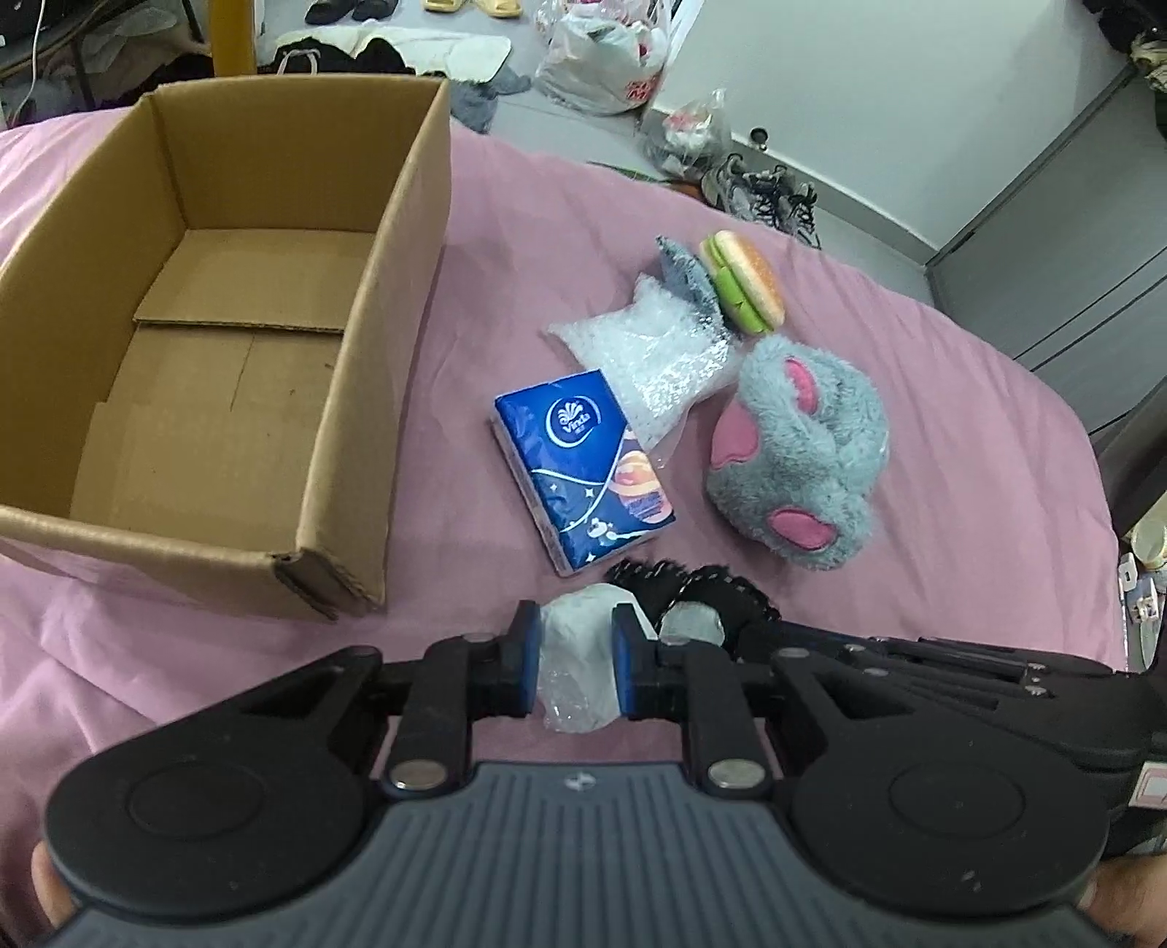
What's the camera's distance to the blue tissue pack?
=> 19.4 cm
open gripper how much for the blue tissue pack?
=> 5.0 cm
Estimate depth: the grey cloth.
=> 23.7 cm
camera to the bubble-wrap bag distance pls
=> 22.7 cm
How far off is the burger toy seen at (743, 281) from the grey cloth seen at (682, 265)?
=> 3.2 cm
